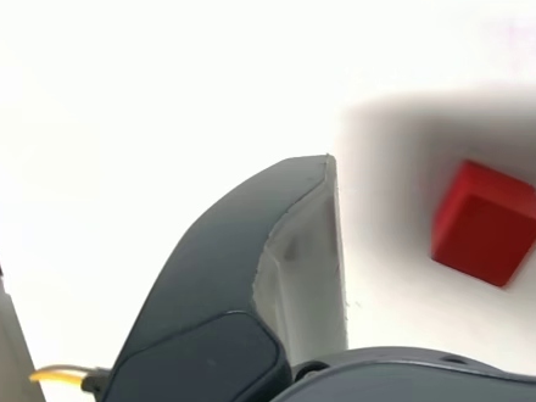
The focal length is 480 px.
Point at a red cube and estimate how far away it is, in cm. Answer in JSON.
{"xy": [492, 221], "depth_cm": 21.4}
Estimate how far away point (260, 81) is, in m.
0.247
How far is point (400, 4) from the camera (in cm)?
21.5
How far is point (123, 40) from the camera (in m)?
0.253
